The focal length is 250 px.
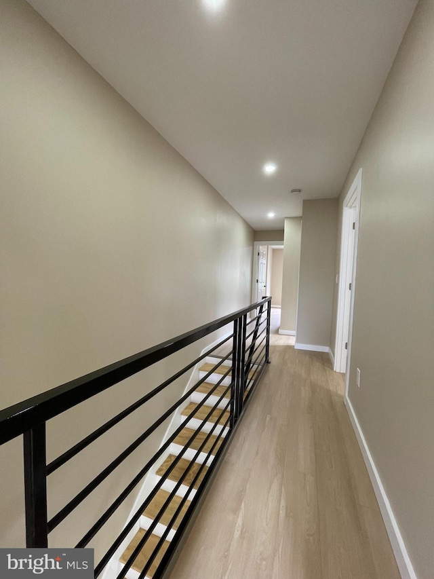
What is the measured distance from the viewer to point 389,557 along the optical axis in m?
1.08

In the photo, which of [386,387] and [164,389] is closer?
[386,387]

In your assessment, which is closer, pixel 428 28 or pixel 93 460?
pixel 428 28

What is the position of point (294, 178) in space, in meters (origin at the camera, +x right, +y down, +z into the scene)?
(0.98, -1.40, 3.12)

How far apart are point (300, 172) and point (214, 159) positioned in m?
1.04

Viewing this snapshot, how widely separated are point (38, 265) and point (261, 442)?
184cm

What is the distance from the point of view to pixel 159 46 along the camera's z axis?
139 cm

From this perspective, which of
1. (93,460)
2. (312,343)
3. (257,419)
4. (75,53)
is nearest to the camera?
(75,53)

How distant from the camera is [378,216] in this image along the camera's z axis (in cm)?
160

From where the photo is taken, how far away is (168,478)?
239 centimetres

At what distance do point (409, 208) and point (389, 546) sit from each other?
60.4 inches

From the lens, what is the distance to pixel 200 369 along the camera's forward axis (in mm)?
3404

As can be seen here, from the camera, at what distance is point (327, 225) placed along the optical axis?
154 inches

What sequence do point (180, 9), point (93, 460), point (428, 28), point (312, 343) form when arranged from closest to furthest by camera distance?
point (428, 28) < point (180, 9) < point (93, 460) < point (312, 343)

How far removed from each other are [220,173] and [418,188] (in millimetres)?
2402

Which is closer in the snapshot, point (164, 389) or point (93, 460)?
point (93, 460)

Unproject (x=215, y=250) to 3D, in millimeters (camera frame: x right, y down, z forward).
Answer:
(-15, -585, 3752)

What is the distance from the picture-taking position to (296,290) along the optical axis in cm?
516

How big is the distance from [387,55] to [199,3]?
3.49ft

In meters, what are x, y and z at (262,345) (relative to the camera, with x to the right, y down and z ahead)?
(0.81, 1.00, 4.46)

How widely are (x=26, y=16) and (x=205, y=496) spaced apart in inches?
101

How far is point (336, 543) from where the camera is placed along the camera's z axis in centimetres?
114

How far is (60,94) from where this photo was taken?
4.39 feet
